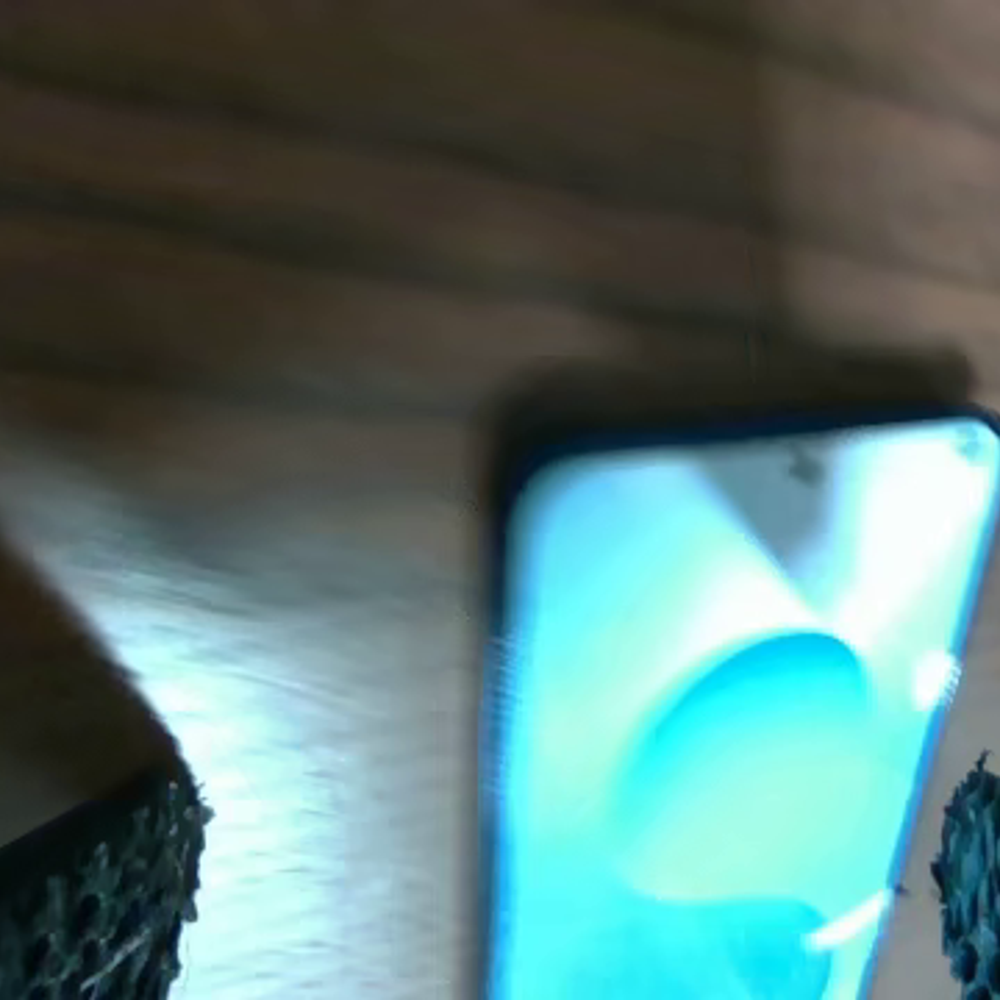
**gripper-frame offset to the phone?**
It needs 2.1 cm right, 1.8 cm up and 2.3 cm forward.

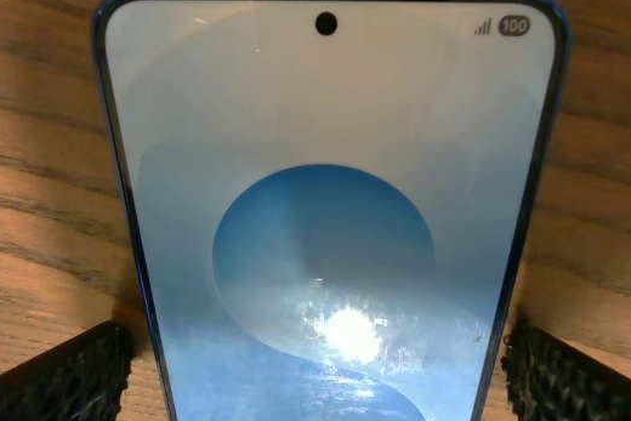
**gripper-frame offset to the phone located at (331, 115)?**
It needs 0.3 cm right, 5.6 cm up and 0.2 cm back.

